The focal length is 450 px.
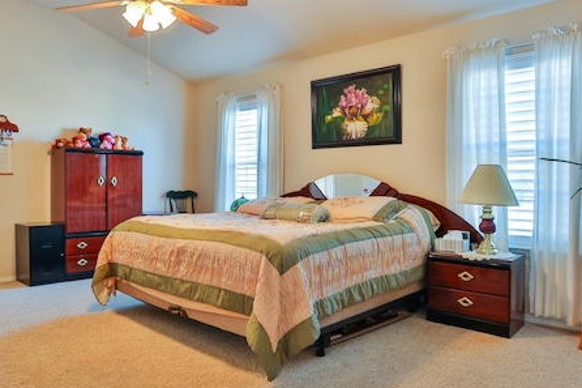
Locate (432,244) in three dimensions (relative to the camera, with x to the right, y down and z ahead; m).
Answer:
(1.18, 0.43, 3.89)

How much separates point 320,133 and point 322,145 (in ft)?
0.45

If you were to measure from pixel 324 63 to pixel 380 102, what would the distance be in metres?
0.86

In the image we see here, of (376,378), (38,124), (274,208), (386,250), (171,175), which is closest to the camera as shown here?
(376,378)

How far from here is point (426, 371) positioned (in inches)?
105

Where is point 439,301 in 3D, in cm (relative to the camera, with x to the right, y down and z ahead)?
(115, 84, 363)

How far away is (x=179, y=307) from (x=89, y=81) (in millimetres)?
3589

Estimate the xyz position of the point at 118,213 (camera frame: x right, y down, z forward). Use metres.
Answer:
(-2.08, 0.24, 5.24)

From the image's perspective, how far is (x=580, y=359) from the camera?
295 centimetres

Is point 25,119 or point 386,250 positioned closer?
point 386,250

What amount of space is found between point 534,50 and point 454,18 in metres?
0.72

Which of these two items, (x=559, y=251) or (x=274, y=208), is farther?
(x=274, y=208)

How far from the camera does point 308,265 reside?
2650 mm

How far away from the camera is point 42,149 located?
5010 mm

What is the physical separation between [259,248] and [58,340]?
1635 millimetres

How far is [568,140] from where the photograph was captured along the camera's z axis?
349 cm

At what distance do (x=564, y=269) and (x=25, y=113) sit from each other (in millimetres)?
5418

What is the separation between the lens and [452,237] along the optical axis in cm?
377

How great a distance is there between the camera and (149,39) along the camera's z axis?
5416 mm

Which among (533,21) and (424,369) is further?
(533,21)

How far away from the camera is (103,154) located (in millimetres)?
5089

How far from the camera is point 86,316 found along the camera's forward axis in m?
3.56

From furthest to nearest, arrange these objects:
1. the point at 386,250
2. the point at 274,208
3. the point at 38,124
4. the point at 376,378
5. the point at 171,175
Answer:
1. the point at 171,175
2. the point at 38,124
3. the point at 274,208
4. the point at 386,250
5. the point at 376,378
